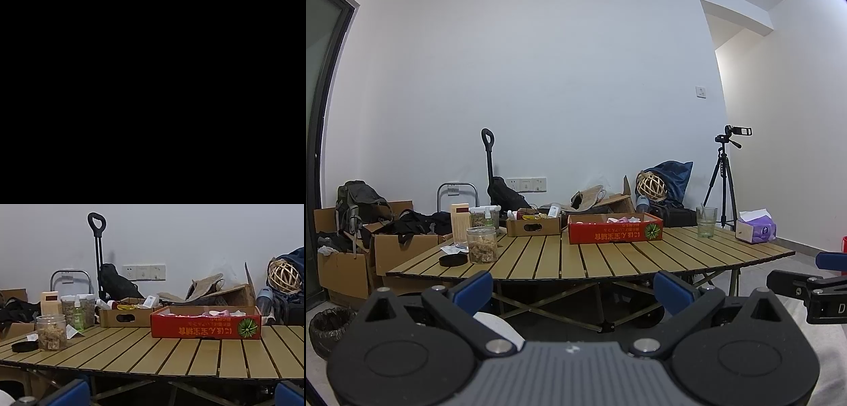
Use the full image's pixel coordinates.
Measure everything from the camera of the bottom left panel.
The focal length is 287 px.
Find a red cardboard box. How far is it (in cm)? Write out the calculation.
Position in the image: (206, 327)
Endpoints: (150, 323), (261, 323)
Apparent size = 261 - 150 = 111 px
Real size ~ 32.2 cm
Depth = focal length * real size / apparent size = 287 * 32.2 / 111 = 83.3 cm
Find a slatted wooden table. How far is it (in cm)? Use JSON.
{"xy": [202, 357], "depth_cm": 64.8}
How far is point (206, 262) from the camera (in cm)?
157.0
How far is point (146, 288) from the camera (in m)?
1.636
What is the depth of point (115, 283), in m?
1.413
